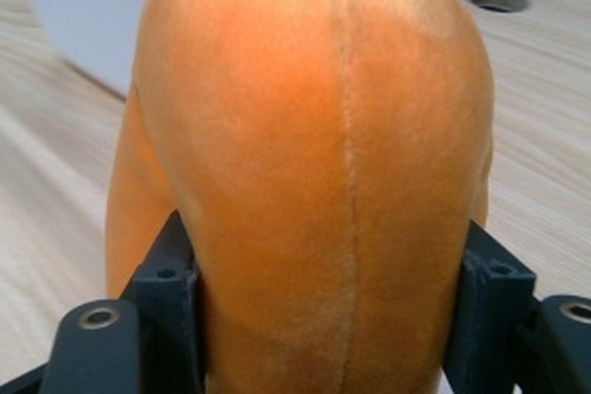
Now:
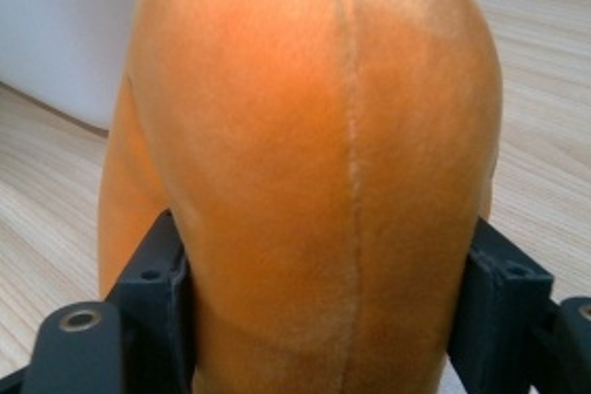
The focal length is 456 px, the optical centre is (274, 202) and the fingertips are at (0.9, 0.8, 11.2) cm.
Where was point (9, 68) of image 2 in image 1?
[90, 56]
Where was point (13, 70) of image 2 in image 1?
[94, 59]
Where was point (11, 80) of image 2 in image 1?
[89, 68]
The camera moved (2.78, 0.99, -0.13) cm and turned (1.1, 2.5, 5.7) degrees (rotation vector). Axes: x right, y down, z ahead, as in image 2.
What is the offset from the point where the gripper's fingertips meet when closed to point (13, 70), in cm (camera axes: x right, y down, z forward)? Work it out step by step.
Match in image 1: (94, 59)
Lens distortion: small
With the camera's turn undone = (94, 59) rotated by (-1.1, -2.5, -5.7) degrees = (59, 86)
Disparity in x = 59 − 13 = 46 px
Pixels from centre = 59 − 274 = -215 px
Depth = (focal length × move right − pixels from centre × move ahead) / disparity = (456 × 2.78 − (-215) × (-0.13)) / 46 = (1267.68 − 27.95) / 46 = 1239.73 / 46 = 27.0 cm
Right of the camera ≈ -15.6 cm
Down from the camera ≈ -7.9 cm
From the fingertips = (right, down, depth) − fingertips = (-15.6, -7.9, 27.0) − (0.9, 0.8, 11.2) = (-16.5, -8.7, 15.8) cm
Between the fingers? no
